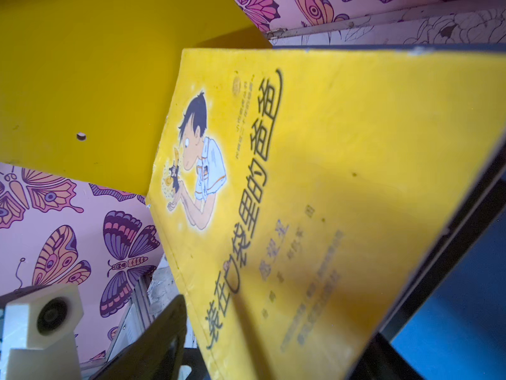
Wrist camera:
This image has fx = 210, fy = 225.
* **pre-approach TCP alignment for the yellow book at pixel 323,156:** right: 20 millimetres, up: 66 millimetres
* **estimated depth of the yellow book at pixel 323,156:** 64 millimetres
